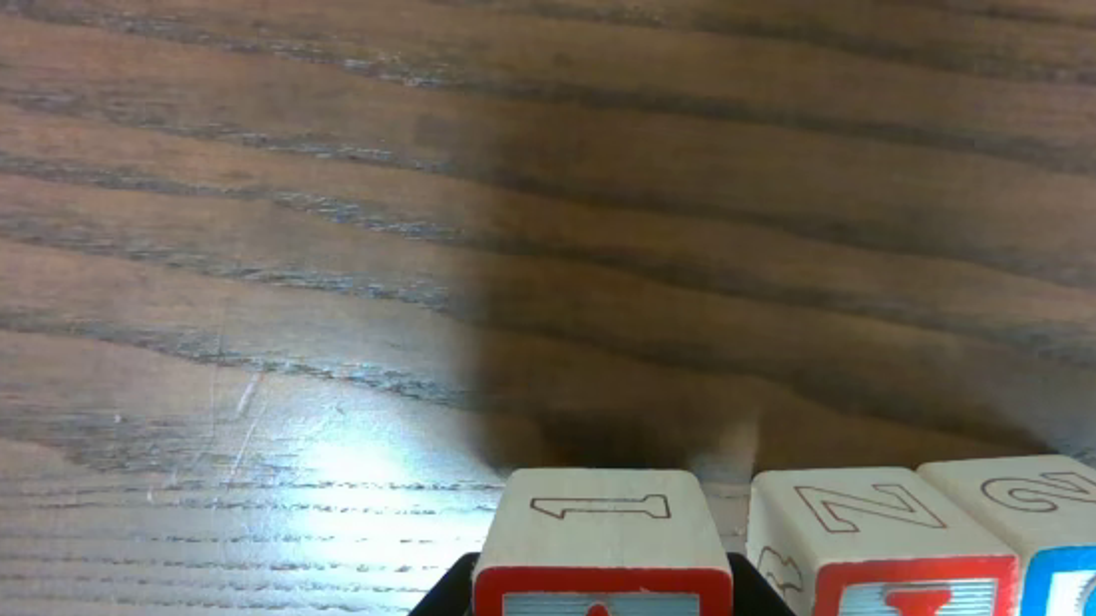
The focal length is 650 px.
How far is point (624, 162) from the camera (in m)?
0.10
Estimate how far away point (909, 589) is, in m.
0.09
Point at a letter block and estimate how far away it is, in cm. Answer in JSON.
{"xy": [885, 567], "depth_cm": 8.8}
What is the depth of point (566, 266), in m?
0.10
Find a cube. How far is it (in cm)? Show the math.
Pixel: (602, 581)
Edges: (473, 593), (730, 593)
Size in the image = 730 - 473 = 257 px
Actual size ≈ 2.9 cm
Depth = focal length · actual size / size in the image = 650 · 2.9 / 257 = 7.3 cm
